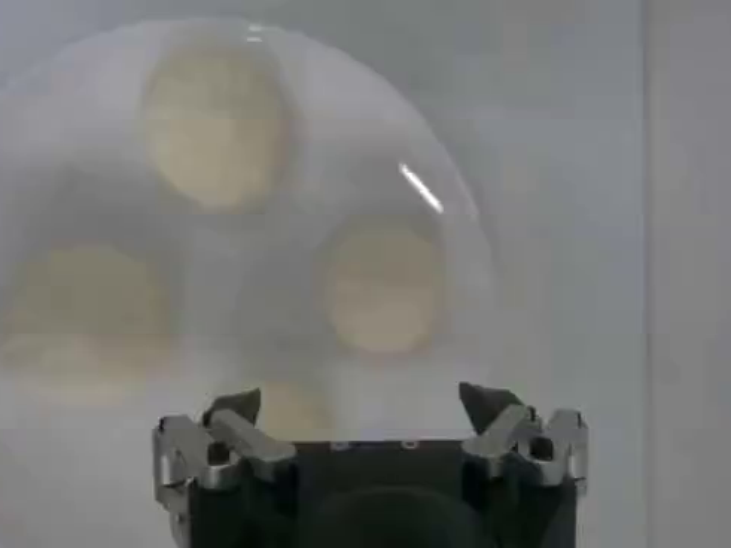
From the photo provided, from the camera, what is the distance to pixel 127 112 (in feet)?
0.841

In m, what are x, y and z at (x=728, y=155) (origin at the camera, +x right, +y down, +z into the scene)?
(0.286, -0.093, 0.401)

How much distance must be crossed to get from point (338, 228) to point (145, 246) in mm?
112

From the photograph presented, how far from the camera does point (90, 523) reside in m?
0.250

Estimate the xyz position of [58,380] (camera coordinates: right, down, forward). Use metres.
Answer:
(-0.160, 0.055, 0.247)

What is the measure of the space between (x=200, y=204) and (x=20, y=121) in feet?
0.307

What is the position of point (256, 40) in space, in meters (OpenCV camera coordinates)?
(-0.062, -0.132, 0.278)

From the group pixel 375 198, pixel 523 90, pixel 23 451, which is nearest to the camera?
pixel 23 451

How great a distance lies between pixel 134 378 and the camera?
0.260 meters

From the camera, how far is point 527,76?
1.219 ft

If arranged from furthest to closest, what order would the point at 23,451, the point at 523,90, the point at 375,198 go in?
the point at 523,90
the point at 375,198
the point at 23,451

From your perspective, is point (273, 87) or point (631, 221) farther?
point (631, 221)

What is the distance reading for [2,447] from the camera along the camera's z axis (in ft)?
0.773

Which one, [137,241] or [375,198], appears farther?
[375,198]

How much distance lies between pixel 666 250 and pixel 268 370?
330 mm

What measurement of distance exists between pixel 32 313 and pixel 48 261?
28 millimetres

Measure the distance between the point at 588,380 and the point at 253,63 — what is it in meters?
0.327

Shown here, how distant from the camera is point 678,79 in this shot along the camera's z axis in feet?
1.322

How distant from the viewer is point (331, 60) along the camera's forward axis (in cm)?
29.4

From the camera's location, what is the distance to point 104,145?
0.253 m

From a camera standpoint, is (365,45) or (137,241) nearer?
(137,241)

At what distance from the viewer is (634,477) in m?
0.396

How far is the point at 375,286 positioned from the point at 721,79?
1.067 ft
